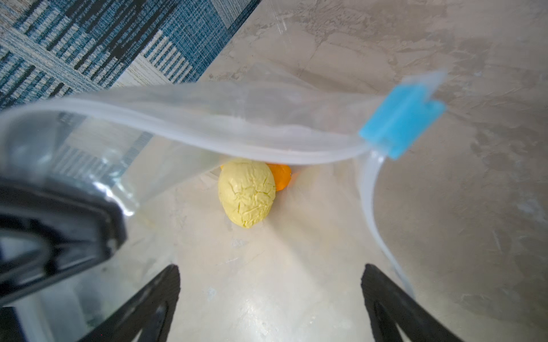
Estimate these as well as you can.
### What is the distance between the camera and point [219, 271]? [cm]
26.6 cm.

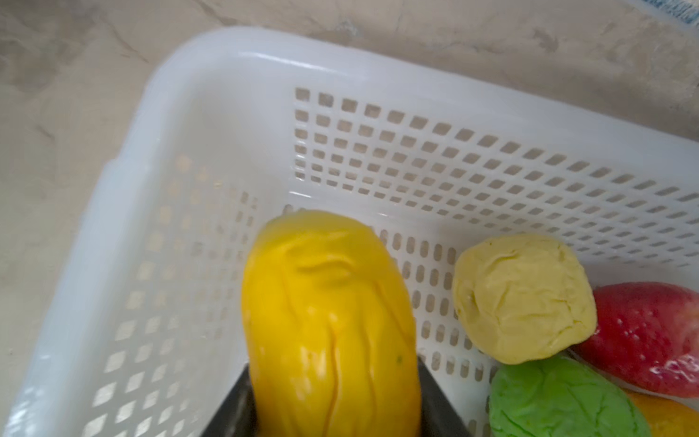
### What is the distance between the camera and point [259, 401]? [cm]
7.5 cm.

